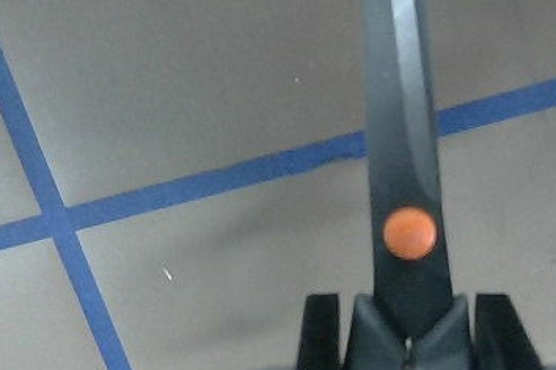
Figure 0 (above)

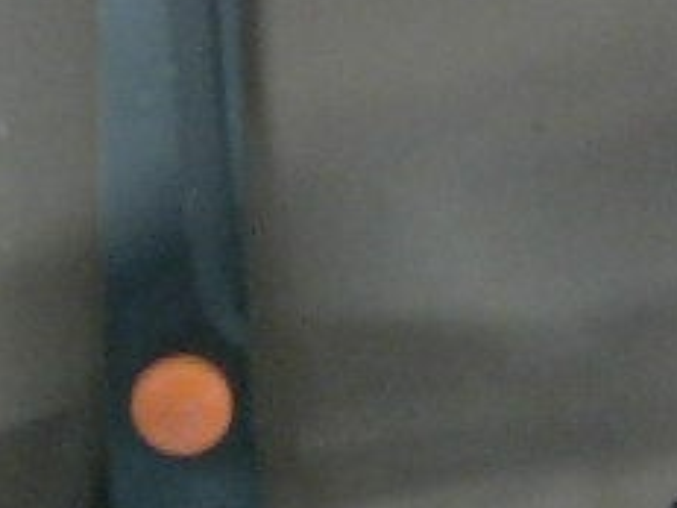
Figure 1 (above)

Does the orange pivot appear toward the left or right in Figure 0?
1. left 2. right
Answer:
2.
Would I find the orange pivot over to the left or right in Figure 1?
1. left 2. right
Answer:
1.
